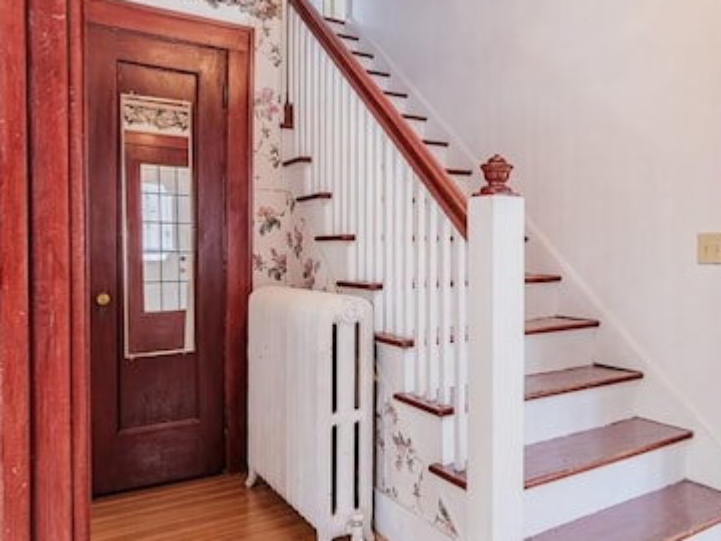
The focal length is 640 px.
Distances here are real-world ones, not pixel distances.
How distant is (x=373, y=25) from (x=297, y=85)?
5.01ft

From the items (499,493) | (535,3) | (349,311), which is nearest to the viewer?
(499,493)

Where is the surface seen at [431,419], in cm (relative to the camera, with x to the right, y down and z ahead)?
(24, 49, 210)

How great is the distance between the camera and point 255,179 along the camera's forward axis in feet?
10.5

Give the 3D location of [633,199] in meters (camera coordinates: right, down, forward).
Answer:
(1.12, -0.29, 2.46)

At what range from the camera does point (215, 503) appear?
2.84 meters

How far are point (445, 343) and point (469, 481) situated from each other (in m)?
0.44

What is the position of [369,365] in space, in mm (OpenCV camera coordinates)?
(45, 338, 2324)

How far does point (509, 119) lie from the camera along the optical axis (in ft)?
10.4

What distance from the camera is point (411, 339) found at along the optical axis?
2.24 metres

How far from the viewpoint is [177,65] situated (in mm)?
3038

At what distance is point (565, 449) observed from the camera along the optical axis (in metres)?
2.18

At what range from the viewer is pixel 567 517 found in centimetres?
203

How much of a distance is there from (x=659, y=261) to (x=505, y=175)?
100 centimetres

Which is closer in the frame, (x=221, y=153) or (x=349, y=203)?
(x=349, y=203)

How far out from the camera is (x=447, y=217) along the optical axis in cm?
200

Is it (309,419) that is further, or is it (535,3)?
(535,3)

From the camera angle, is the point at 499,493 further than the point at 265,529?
No

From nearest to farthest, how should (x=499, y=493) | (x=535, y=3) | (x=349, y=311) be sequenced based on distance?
(x=499, y=493), (x=349, y=311), (x=535, y=3)

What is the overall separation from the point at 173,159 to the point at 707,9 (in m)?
2.33

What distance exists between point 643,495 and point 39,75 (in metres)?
2.19

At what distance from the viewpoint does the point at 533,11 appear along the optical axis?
296 cm

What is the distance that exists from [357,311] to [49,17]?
1.55 meters
